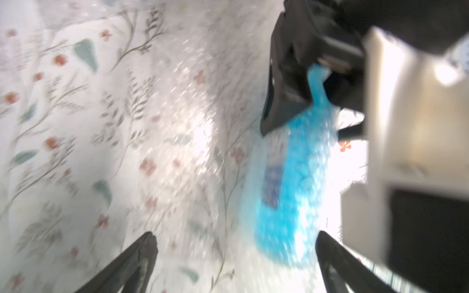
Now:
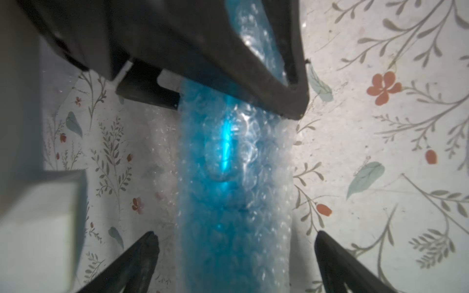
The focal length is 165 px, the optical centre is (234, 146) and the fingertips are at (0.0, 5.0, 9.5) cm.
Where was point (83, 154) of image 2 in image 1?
[89, 91]
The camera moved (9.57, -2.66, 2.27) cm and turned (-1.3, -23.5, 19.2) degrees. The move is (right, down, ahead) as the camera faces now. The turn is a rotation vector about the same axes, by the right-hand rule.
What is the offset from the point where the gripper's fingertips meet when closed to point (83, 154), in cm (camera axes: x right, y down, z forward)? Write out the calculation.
Match in image 1: (89, 91)
Lens distortion: small
Without the rotation = (89, 91) rotated by (1.3, 23.5, -19.2) degrees = (172, 130)
Shift in x = 172 - 83 = 89 px
Pixels from centre = 172 - 234 = -62 px
Depth = (focal length * move right - pixels from centre * move ahead) / shift = (165 * 9.57 - (-62) * 2.27) / 89 = (1579.05 - (-140.74)) / 89 = 1719.79 / 89 = 19.3 cm
Right of the camera = (x - centre x) * depth / focal length = (83 - 234) * 19.3 / 165 = -17.7 cm
Down from the camera = (y - centre y) * depth / focal length = (154 - 146) * 19.3 / 165 = 0.9 cm
Offset = (right, down, depth) - fingertips = (-17.7, 0.9, 19.3) - (0.0, 5.0, 9.5) = (-17.7, -4.1, 9.8) cm
Between the fingers? no
